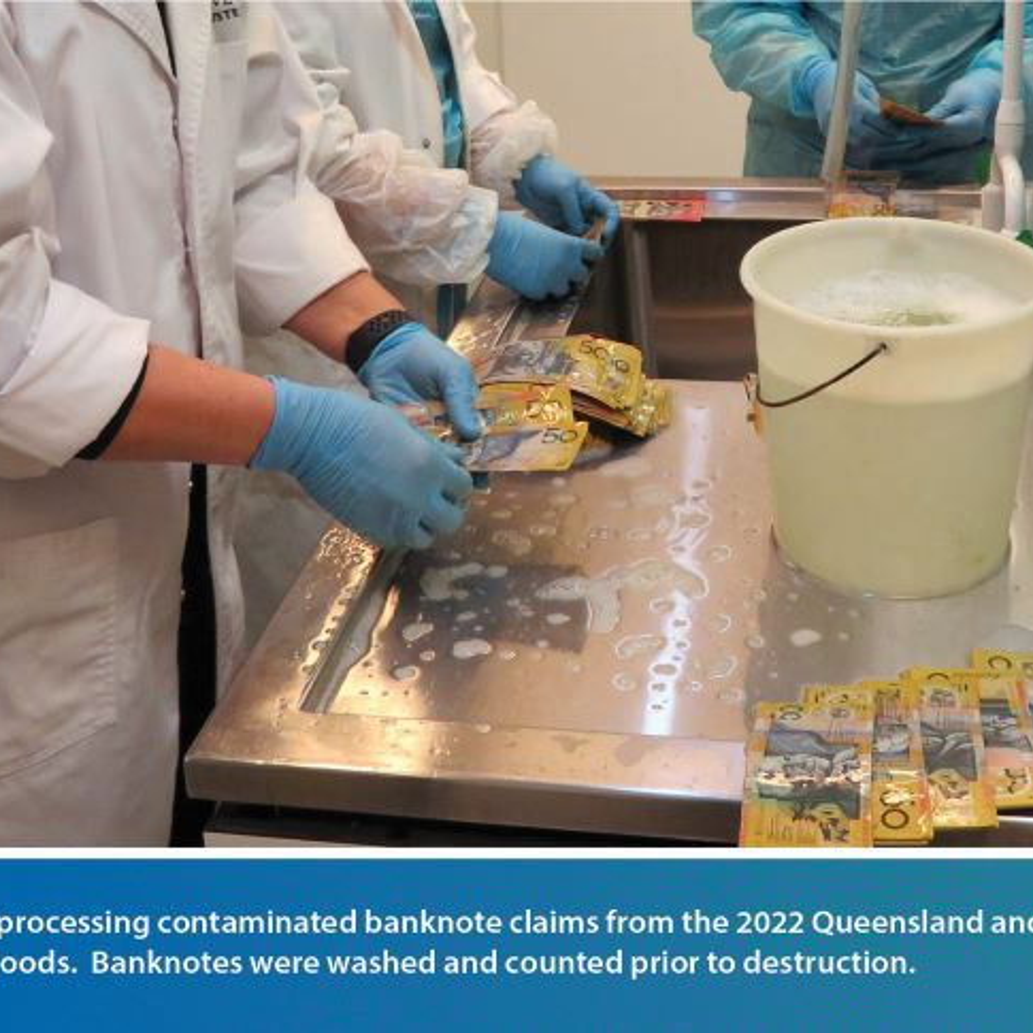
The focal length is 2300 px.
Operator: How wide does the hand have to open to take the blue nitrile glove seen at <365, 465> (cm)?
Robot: roughly 9.0cm
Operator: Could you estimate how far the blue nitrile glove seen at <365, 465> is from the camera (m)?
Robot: roughly 1.664m
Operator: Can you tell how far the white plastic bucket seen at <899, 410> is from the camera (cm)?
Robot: roughly 153.1cm
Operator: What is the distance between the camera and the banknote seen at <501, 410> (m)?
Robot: roughly 1.850m
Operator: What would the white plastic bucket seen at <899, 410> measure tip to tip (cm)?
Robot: roughly 25.8cm
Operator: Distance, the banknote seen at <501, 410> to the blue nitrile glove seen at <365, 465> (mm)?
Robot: roughly 215mm
